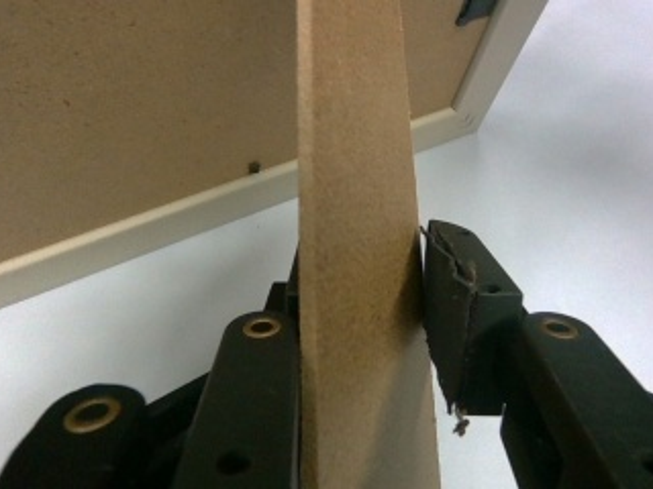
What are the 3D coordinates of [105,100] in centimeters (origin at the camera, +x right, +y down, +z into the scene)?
(-6.7, -4.4, 13.7)

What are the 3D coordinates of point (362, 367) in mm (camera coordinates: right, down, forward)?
(6, 21, 76)

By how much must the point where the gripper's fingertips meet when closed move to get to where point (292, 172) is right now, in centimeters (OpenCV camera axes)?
(-2.8, -3.9, 8.3)

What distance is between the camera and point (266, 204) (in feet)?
0.664

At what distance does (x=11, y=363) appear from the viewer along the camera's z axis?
16.6 centimetres

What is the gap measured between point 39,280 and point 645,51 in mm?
358

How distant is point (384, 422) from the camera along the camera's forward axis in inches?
3.14

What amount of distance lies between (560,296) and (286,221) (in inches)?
4.91

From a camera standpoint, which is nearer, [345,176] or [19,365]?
[345,176]

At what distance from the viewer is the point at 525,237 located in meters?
0.202

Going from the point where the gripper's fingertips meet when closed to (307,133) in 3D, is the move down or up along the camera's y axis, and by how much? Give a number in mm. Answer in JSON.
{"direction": "up", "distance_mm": 26}

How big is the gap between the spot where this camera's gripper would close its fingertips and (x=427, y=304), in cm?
2.0

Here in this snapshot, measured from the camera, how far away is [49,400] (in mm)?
161

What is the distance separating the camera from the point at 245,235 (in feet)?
0.647

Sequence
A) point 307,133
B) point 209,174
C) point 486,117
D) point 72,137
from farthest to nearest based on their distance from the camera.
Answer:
1. point 486,117
2. point 209,174
3. point 72,137
4. point 307,133

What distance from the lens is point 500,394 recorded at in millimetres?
75

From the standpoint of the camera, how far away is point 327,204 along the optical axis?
75 mm

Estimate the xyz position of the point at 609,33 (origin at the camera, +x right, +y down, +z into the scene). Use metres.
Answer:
(0.185, -0.139, 0.281)

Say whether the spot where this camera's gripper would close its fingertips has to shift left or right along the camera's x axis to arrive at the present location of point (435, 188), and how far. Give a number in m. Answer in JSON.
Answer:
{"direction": "right", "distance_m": 0.039}

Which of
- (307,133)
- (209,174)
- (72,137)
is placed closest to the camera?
(307,133)

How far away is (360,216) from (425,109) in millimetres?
149

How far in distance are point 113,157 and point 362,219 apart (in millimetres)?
110

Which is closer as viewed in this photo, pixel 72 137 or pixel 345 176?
pixel 345 176

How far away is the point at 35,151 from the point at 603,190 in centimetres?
24.3

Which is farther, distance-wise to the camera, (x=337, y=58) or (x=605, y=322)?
(x=605, y=322)

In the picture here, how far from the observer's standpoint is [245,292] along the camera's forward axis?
184 millimetres

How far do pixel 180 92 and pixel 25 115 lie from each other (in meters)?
0.044
